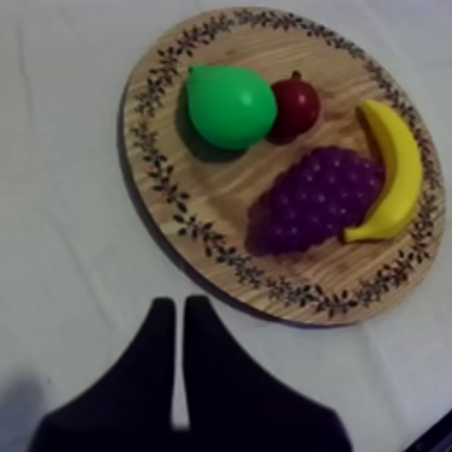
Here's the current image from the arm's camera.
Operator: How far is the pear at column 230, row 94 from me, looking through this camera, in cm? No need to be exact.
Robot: 35 cm
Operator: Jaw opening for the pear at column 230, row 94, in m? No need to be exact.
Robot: 0.07 m
